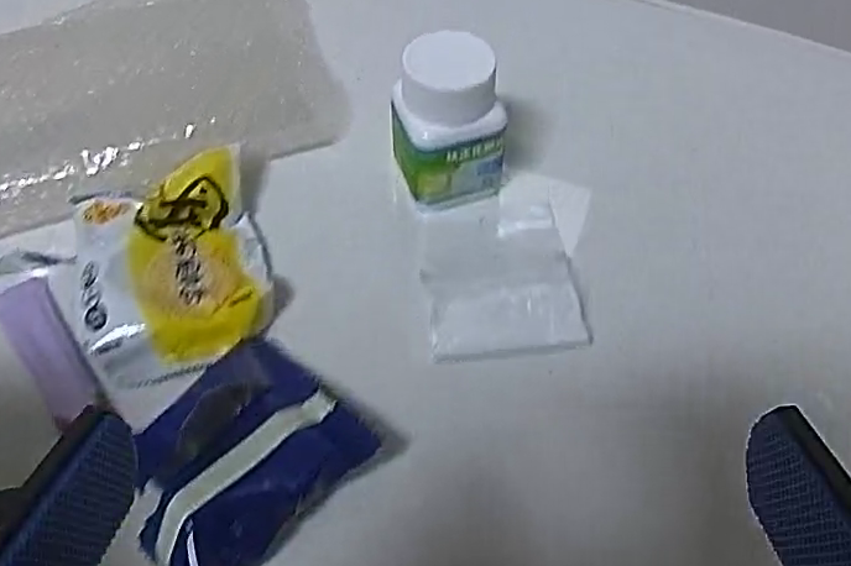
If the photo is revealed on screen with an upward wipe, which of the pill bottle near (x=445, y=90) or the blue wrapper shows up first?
The blue wrapper.

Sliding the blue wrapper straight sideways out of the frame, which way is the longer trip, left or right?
Right.

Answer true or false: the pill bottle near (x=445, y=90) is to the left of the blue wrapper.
False.

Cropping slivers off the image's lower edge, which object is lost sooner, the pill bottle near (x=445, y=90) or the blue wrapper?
The blue wrapper.

